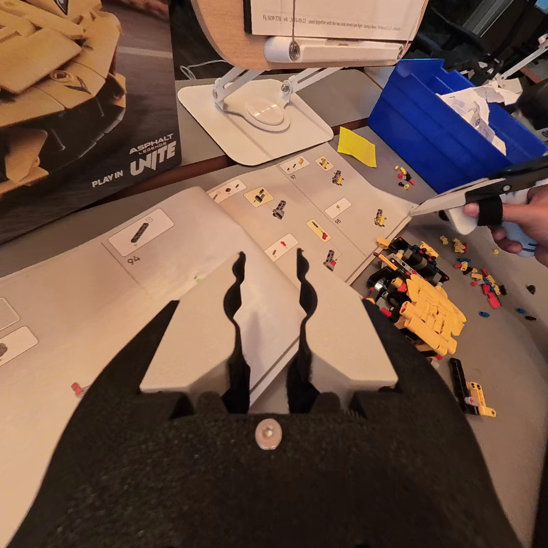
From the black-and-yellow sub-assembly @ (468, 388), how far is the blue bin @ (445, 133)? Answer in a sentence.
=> The Euclidean distance from the black-and-yellow sub-assembly @ (468, 388) to the blue bin @ (445, 133) measures 39.2 centimeters.
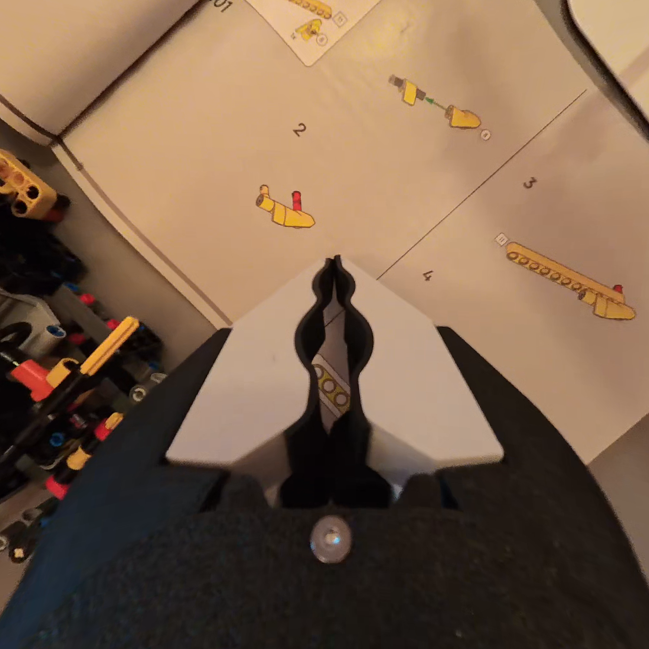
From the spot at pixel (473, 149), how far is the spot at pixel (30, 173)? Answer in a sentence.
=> The Euclidean distance from the spot at pixel (473, 149) to the spot at pixel (30, 173) measures 18.5 centimeters.
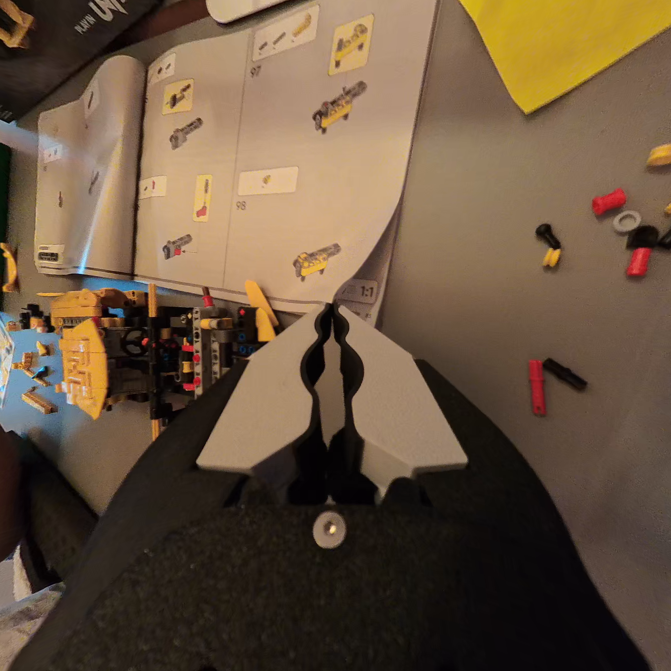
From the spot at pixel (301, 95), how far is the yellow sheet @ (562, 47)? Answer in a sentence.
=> The Euclidean distance from the spot at pixel (301, 95) to the yellow sheet @ (562, 47) measures 13.7 centimeters.
